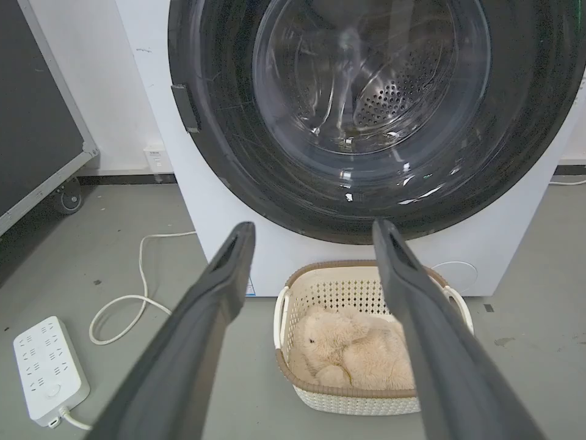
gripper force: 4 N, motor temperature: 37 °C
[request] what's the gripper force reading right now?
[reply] the gripper force is 4 N.
[request] How far does the surface at (x=99, y=154) sit from the surface at (x=566, y=233)? [centimeters]
[reply] 159.9 cm
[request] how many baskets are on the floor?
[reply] just one
[request] What's the 3D distance the surface at (x=177, y=121) to the door located at (x=226, y=140)? [centimeters]
[reply] 7.8 cm
[request] Distance from camera to the surface at (x=99, y=154) minus distance to the surface at (x=261, y=314): what is it? [centimeters]
[reply] 49.7 cm
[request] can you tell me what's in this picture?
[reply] a robot gripper is pointed at a white washing machine with a dark round door, with a basket holding a fluffy beige plush toy on the grey floor in front of it.
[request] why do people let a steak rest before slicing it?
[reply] resting helps the meat hold on to its juices so they don't all run out when you cut it.
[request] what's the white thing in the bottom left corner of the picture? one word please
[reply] powerstrip
[request] Is the surface at (x=84, y=71) or is the door located at (x=226, y=140) the farther one from the camera?
[reply] the surface at (x=84, y=71)
